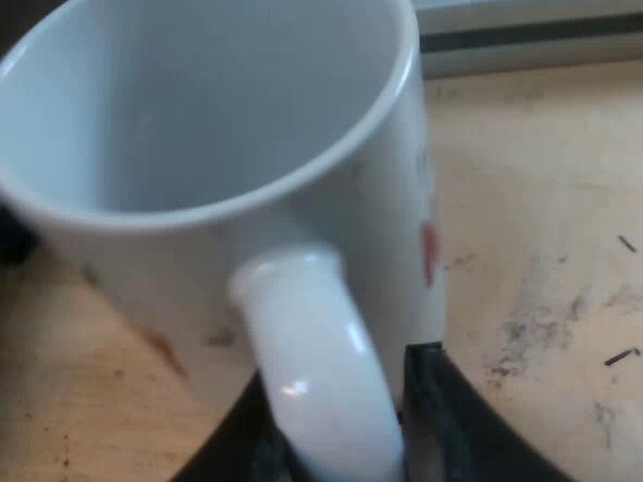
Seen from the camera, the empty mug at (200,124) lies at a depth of 17 centimeters.
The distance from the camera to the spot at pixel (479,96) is 24 centimeters.
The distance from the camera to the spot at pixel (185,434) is 18 centimeters.
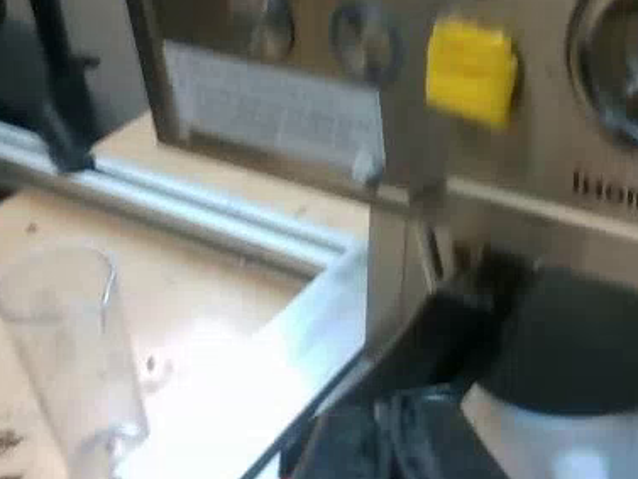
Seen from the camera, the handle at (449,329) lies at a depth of 29 centimeters.
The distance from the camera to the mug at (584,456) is 32 centimeters.
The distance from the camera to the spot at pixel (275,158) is 28 centimeters.
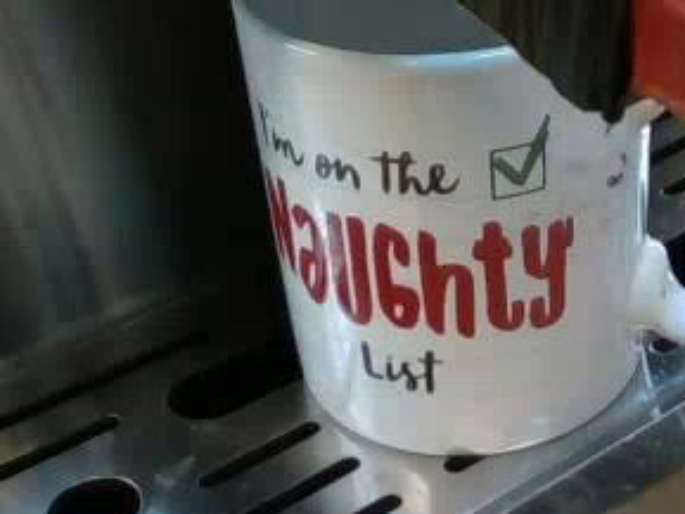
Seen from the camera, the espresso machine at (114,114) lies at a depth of 34 centimeters.
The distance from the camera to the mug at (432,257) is 28 centimeters.
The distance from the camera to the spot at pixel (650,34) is 17 centimeters.
